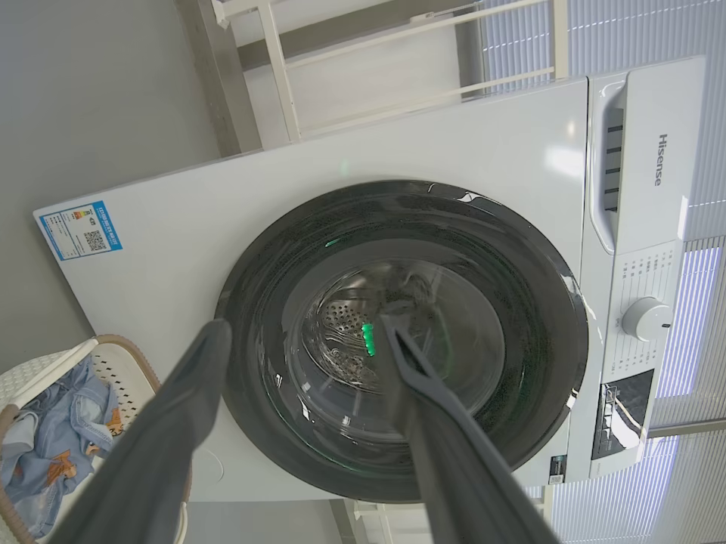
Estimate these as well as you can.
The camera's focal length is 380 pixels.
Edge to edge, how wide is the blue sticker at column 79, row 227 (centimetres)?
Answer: About 6.4 centimetres.
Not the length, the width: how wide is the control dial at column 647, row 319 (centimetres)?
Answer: About 5.3 centimetres.
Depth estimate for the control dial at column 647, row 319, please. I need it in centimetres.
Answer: About 42.2 centimetres.
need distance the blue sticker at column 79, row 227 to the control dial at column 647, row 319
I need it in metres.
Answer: About 0.699 metres.
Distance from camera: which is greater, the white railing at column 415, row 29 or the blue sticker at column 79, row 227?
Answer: The white railing.
